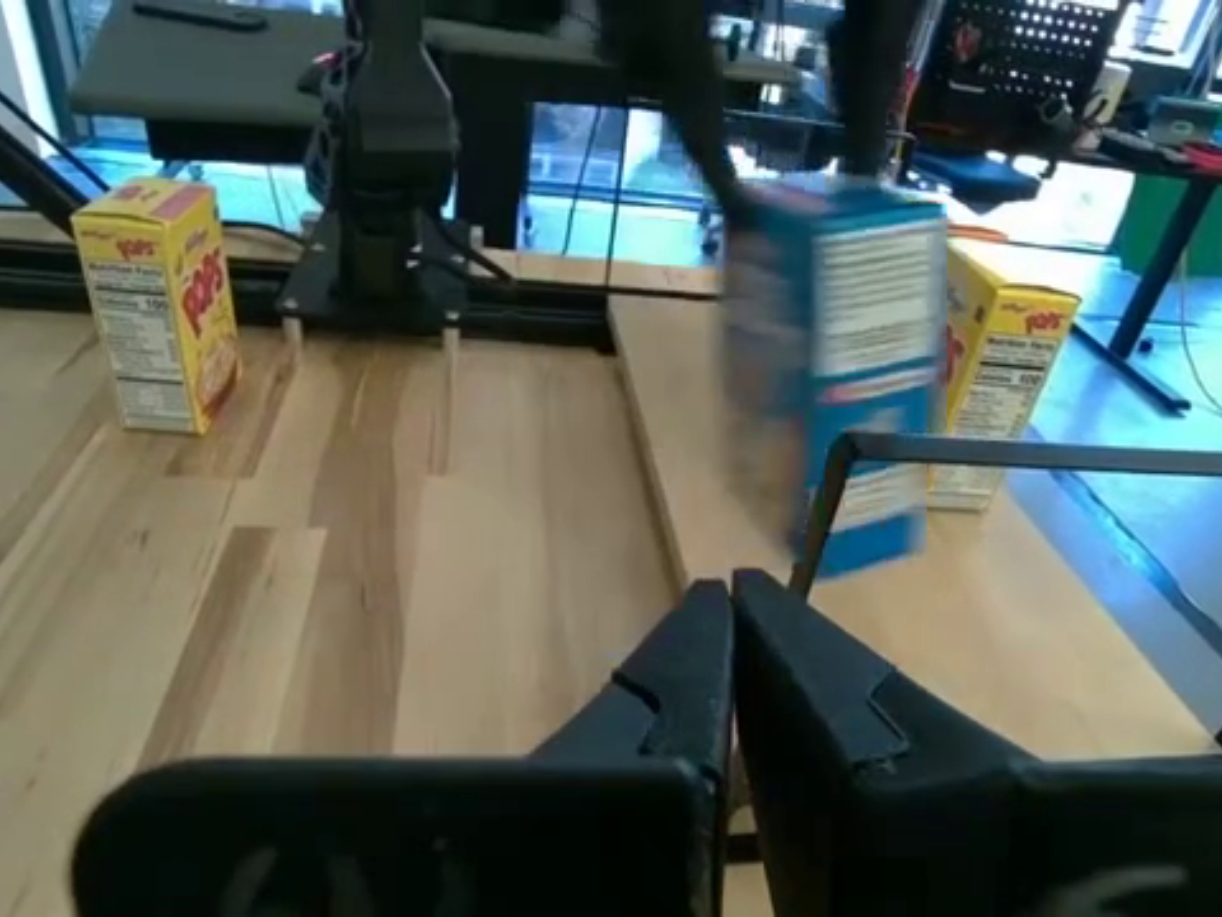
- In the wrist camera image, does the blue box at pixel (836, 268) need to be moved right or left to be at the yellow box at pixel (151, 227)?
- left
- Considering only width, is the yellow box at pixel (151, 227) too wide to pass between fingers opened to 5 centimeters?
- yes
- depth relative to the camera, the blue box at pixel (836, 268) vs the yellow box at pixel (151, 227): farther or closer?
- closer
